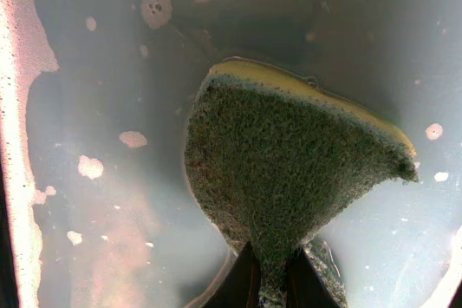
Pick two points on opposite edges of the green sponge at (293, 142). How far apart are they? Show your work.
Actual span ≈ 5.8 cm
Opposite edges: (212, 221), (340, 98)
Span in the image = √((340 − 212)² + (221 − 98)²) = 178 px
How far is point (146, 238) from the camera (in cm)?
10.8
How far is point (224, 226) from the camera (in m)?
0.093
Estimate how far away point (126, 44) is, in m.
0.084
